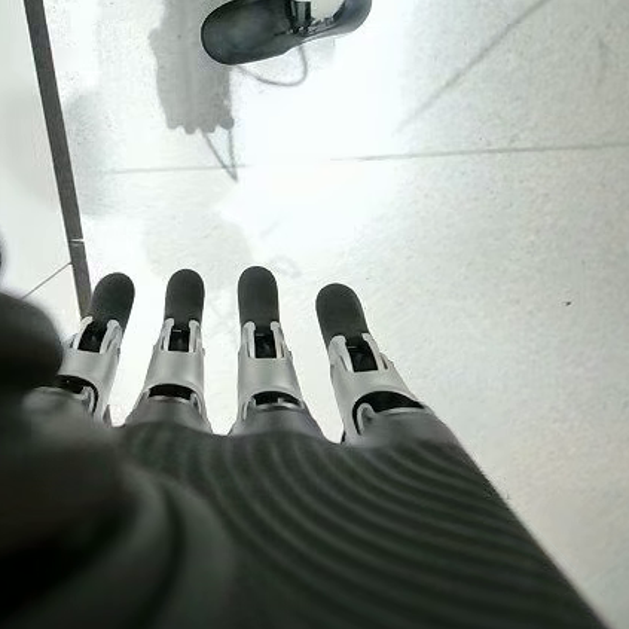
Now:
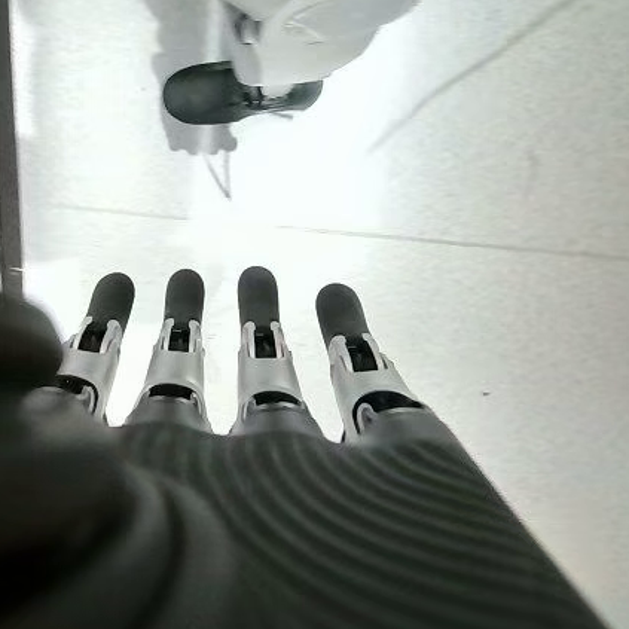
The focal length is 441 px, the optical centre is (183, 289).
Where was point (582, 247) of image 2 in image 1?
out of view
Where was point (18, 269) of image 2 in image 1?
[79, 240]
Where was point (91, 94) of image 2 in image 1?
[128, 50]
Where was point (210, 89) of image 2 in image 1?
[252, 22]
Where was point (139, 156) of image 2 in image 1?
[183, 107]
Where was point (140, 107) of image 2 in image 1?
[178, 56]
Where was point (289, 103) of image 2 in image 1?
[336, 25]
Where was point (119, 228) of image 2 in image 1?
[171, 184]
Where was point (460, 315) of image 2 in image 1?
[536, 225]
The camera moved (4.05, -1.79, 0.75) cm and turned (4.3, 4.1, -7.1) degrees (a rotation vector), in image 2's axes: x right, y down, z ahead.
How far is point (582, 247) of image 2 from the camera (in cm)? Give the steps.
Match in image 1: out of view, so can't triangulate
Estimated depth: about 49.0 cm
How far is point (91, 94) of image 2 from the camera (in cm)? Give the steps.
Match in image 1: (128, 50)
Lens distortion: small
With the camera's turn undone = (128, 50) rotated by (-4.3, -4.1, 7.1) degrees = (126, 83)
Parallax in x = 126 - 91 = 35 px
Pixels from centre = 126 - 183 = -57 px
Depth = (focal length * move right - pixels from centre * move ahead) / parallax = (441 * 4.05 - (-57) * 0.75) / 35 = (1786.05 - (-42.75)) / 35 = 1828.8 / 35 = 52.3 cm
